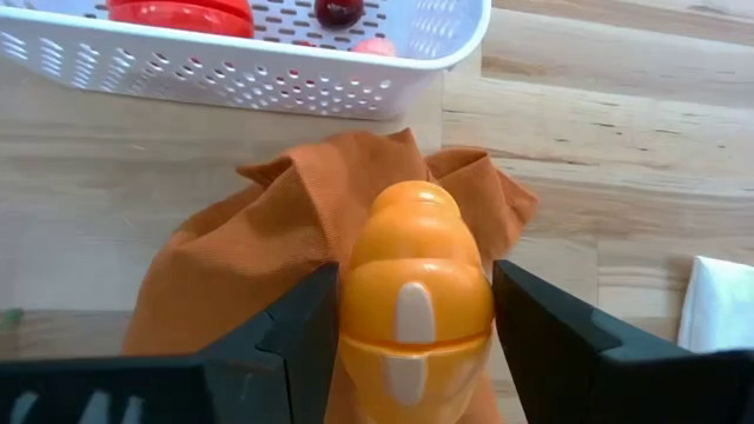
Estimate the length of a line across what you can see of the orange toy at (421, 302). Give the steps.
Actual size ≈ 3.7 cm
Edge pixels: (341, 302), (491, 302)
Apparent size = 491 − 341 = 150 px
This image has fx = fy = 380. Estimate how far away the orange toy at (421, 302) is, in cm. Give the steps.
Distance = focal length × actual size / apparent size = 380 × 3.7 / 150 = 9.4 cm
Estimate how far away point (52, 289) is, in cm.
17.4
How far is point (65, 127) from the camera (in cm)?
18.0
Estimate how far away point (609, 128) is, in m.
0.230
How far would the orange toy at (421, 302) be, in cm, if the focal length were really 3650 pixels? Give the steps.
Distance = focal length × actual size / apparent size = 3650 × 3.7 / 150 = 90.0 cm
